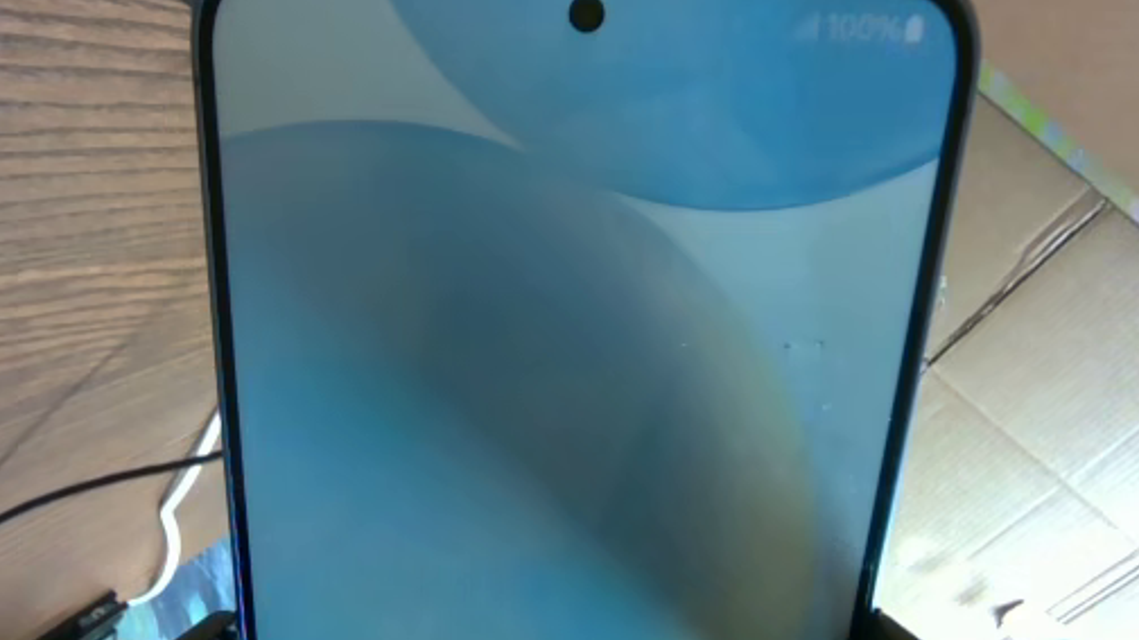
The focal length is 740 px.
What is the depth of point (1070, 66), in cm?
53.2
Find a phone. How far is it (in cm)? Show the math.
Position in the image: (570, 439)
Edges: (224, 393), (914, 393)
Apparent size = 914 - 224 = 690 px
Real size: about 7.1 cm
Depth = focal length * real size / apparent size = 740 * 7.1 / 690 = 7.6 cm
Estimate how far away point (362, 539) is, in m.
0.08
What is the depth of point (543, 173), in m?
0.07
